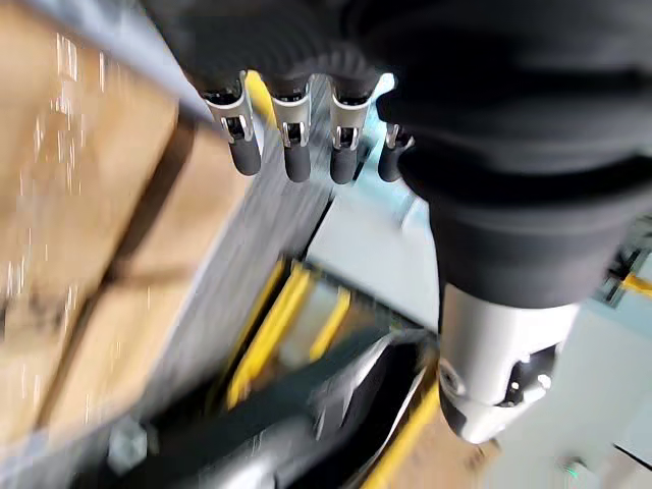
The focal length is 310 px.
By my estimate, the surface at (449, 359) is 5.5 inches from the camera.
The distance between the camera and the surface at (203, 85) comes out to 3.9 inches.
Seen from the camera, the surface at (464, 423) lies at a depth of 6.0 inches.
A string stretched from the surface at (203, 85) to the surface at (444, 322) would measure 5.0 inches.
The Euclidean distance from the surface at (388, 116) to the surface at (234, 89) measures 2.4 inches.
